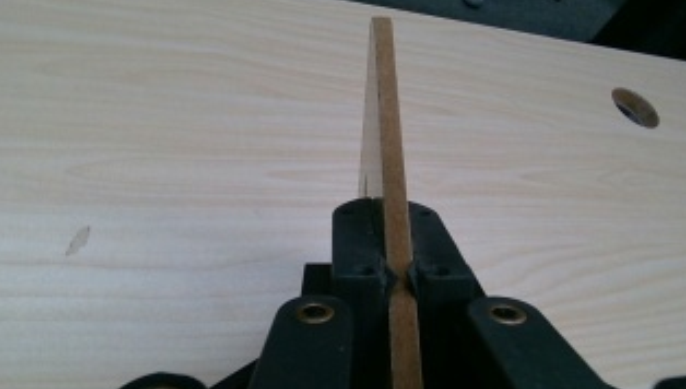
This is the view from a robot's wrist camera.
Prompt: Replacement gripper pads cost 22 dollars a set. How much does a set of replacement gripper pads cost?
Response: A set costs 22 dollars.

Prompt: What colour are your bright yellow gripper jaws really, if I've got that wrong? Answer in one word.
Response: Black

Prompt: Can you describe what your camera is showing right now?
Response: My black gripper jaws are closed around a thin brown board, which I'm seeing edge-on. Behind it is a pale surface with a wood-grain pattern, with a small dark mark on the left and a round hole on the right. A dark area shows at the top right beyond the surface's edge.

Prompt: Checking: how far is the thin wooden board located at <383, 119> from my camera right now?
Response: 10.6 centimetres.

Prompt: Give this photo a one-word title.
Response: Gripped

